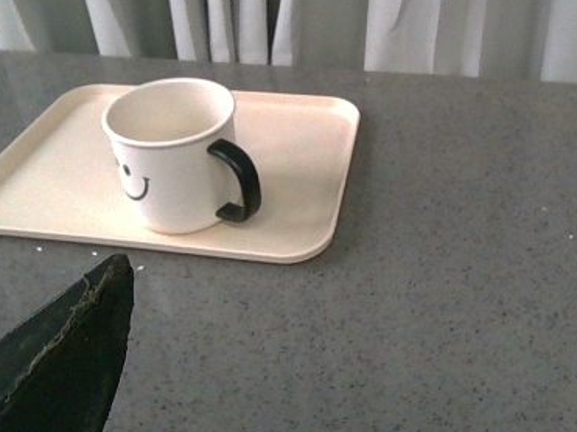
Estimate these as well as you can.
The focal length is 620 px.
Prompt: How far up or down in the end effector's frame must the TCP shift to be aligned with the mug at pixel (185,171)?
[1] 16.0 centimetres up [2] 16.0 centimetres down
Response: 2

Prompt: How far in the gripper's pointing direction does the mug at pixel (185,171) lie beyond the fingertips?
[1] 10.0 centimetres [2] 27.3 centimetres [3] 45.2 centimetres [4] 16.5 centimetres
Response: 2

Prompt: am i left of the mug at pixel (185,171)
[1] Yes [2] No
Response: 2

